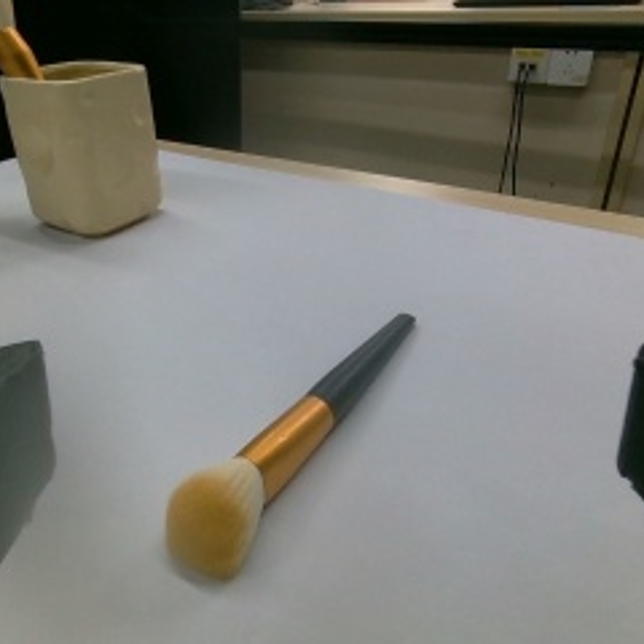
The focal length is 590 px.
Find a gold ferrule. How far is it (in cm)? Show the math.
Location: (288, 441)
Endpoints: (272, 427), (304, 460)
Apparent size = √((304 - 272)² + (460 - 427)²) = 46 px
Actual size ≈ 1.7 cm
Depth = focal length · actual size / apparent size = 590 · 1.7 / 46 = 21.8 cm
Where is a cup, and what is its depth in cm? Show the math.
Location: (79, 114)
Endpoints: (20, 161), (154, 134)
Apparent size = √((154 - 20)² + (161 - 134)²) = 137 px
Actual size ≈ 9.6 cm
Depth = focal length · actual size / apparent size = 590 · 9.6 / 137 = 41.3 cm
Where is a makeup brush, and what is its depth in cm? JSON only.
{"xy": [221, 500], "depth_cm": 17.7}
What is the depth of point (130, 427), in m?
0.243
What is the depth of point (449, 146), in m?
1.485
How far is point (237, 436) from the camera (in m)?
0.236
